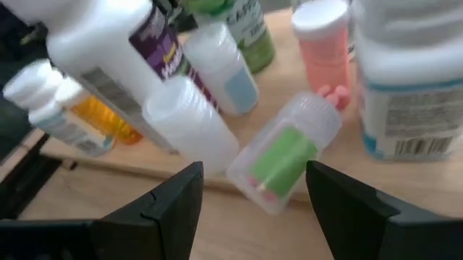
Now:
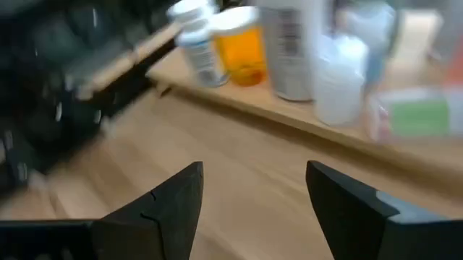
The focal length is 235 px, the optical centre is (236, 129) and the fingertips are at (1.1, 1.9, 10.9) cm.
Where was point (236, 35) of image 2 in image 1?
[85, 100]
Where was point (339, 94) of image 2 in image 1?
[204, 138]
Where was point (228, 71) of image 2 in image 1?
[109, 134]
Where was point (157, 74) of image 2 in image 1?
[52, 153]
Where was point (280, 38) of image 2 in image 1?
[108, 100]
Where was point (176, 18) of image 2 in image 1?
[12, 99]
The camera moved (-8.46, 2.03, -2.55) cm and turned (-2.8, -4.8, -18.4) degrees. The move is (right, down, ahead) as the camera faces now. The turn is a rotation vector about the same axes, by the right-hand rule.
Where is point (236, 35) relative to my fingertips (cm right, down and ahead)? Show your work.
Match in image 1: (85, 100)
Lens distortion: small
Without the rotation = (85, 100) rotated by (2.8, 4.8, 18.4) degrees = (127, 48)
Disparity in x = 127 - 236 = -109 px
Pixels from centre = 127 - 236 = -109 px
Depth = (focal length * move right - pixels from centre * move ahead) / disparity = (235 * (-8.46) - (-109) * (-2.55)) / (-109) = (-1988.1 - 277.95) / (-109) = -2266.05 / (-109) = 20.8 cm
Right of the camera = (x - centre x) * depth / focal length = (236 - 236) * 20.8 / 235 = 0.0 cm
Down from the camera = (y - centre y) * depth / focal length = (35 - 129) * 20.8 / 235 = -8.3 cm
Offset = (right, down, depth) - fingertips = (0.0, -8.3, 20.8) - (1.1, 1.9, 10.9) = (-1.1, -10.2, 9.9) cm
Is that point where the fingertips would close? no
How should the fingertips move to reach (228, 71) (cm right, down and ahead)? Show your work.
Match in image 1: (109, 134)
Lens distortion: small
Without the rotation = (109, 134) rotated by (2.8, 4.8, 18.4) degrees = (139, 87)
Disparity in x = 139 - 228 = -89 px
Pixels from centre = 139 - 236 = -97 px
Depth = (focal length * move right - pixels from centre * move ahead) / disparity = (235 * (-8.46) - (-97) * (-2.55)) / (-89) = (-1988.1 - 247.35) / (-89) = -2235.45 / (-89) = 25.1 cm
Right of the camera = (x - centre x) * depth / focal length = (228 - 236) * 25.1 / 235 = -0.9 cm
Down from the camera = (y - centre y) * depth / focal length = (71 - 129) * 25.1 / 235 = -6.2 cm
Offset = (right, down, depth) - fingertips = (-0.9, -6.2, 25.1) - (1.1, 1.9, 10.9) = (-2.0, -8.1, 14.2) cm
Is that point where the fingertips would close? no
